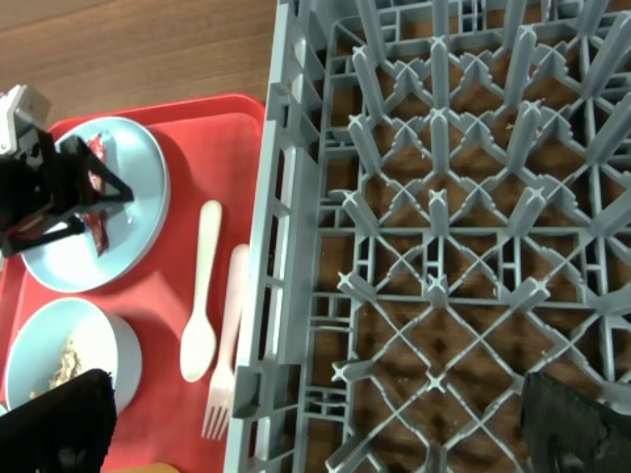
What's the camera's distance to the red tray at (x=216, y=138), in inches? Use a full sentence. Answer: The red tray at (x=216, y=138) sits 16.5 inches from the camera.
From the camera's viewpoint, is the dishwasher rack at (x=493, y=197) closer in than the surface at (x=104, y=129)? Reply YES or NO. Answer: YES.
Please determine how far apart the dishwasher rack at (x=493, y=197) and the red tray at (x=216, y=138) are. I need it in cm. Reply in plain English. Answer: Straight-line distance, the dishwasher rack at (x=493, y=197) to the red tray at (x=216, y=138): 26.0 centimetres.
